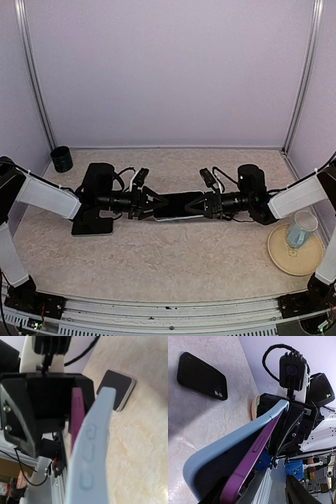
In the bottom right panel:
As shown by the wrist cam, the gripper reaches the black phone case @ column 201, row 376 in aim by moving up.
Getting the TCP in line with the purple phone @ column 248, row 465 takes 0.2 inches to the left and 1.3 inches up.
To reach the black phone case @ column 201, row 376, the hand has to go left.
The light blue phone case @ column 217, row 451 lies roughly 1.9 inches from the fingertips.
